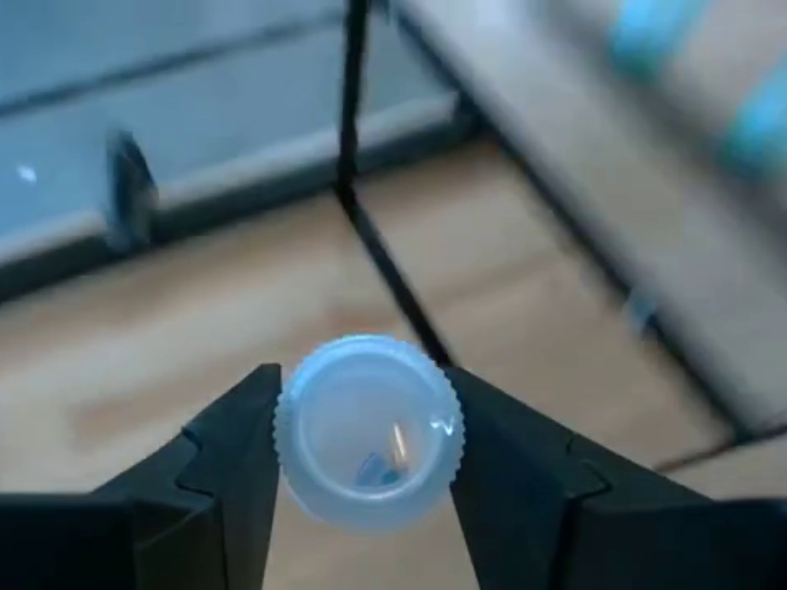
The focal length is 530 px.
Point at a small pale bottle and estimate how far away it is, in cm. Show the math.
Pixel: (368, 430)
Edges: (369, 335), (369, 528)
Apparent size = 528 - 335 = 193 px
Physical size: about 3.4 cm
Depth = focal length * physical size / apparent size = 530 * 3.4 / 193 = 9.3 cm
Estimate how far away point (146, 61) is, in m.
1.033
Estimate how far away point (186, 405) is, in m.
0.264
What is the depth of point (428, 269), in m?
0.301
